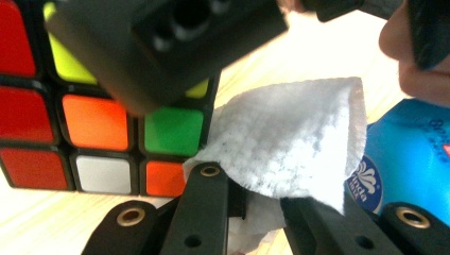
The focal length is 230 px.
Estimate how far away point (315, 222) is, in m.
0.061
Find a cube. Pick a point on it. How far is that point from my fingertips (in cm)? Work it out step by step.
Where the fingertips would meet: pixel (244, 143), depth ≈ 11.4 cm
Cube: pixel (107, 128), depth ≈ 5.1 cm
Forward = object depth - fingertip depth = 5.1 - 11.4 = -6.3 cm
Right of the fingertips ≈ -3.6 cm
Down from the fingertips ≈ -0.7 cm
Distance = √(forward² + right² + down²) = √((-6.3)² + (-3.6)² + (-0.7)²) = 7.3 cm
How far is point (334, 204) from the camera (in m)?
0.065
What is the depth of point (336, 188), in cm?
7.2
